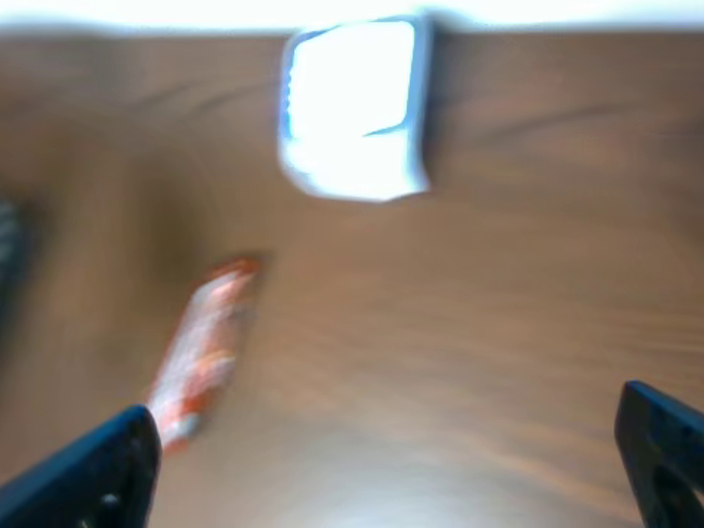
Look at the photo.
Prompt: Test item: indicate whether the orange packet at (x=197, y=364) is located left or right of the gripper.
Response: left

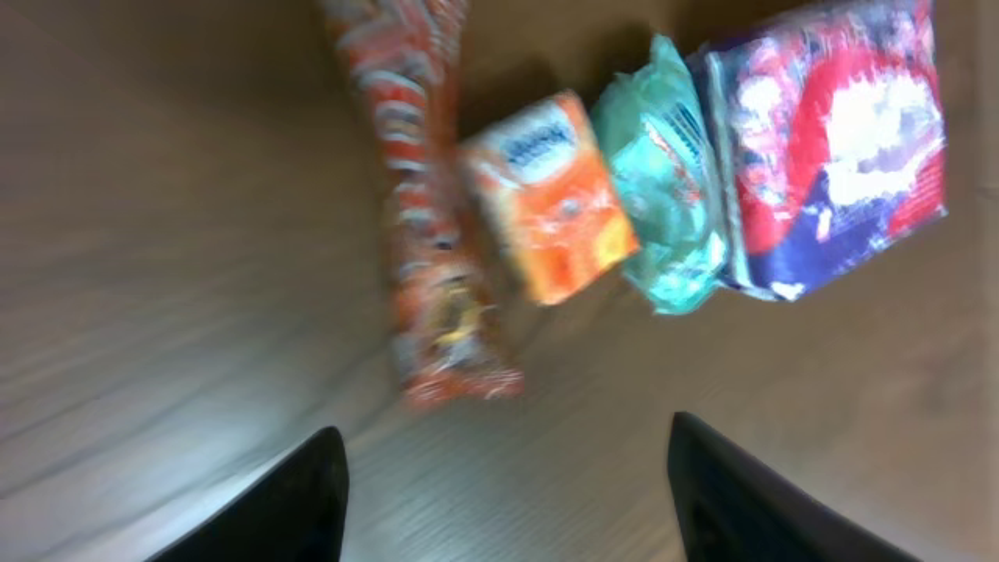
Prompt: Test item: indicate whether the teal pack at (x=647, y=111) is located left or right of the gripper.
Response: right

